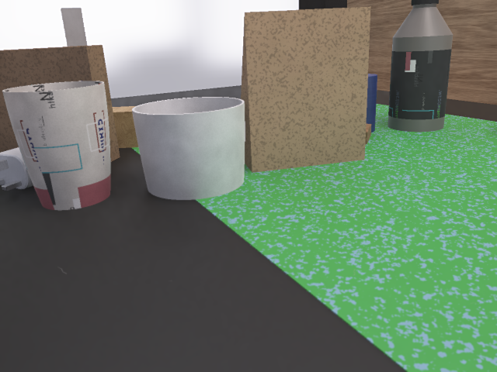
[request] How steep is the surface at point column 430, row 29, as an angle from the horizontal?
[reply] 57°
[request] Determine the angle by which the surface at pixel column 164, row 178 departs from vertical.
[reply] 4°
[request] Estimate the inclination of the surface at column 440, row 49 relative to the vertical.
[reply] 1°
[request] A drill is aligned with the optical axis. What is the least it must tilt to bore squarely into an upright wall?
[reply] 19°
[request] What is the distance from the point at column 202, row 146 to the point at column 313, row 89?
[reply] 12.6 cm
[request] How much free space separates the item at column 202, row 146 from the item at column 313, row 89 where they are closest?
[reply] 0.8 cm
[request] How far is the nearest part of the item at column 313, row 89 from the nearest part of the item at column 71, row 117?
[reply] 11.8 cm
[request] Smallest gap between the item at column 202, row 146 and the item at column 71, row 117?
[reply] 1.9 cm
